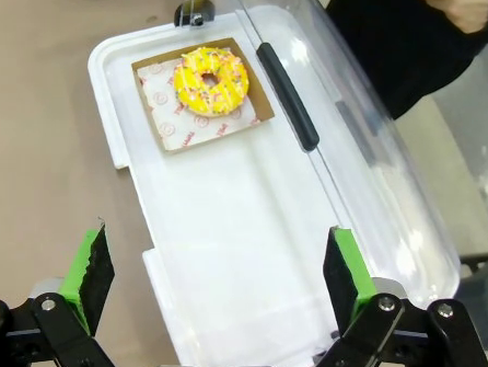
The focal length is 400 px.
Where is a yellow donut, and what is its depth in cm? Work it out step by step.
Position in the image: (210, 100)
Opposite edges: (174, 81), (247, 81)
Size in pixels = 247 − 174 = 73 px
Physical size ≈ 9.1 cm
Depth = focal length × physical size / size in pixels = 400 × 9.1 / 73 = 49.9 cm
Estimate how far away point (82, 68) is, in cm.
51.8
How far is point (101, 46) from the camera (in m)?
0.502
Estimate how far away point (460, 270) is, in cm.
27.8
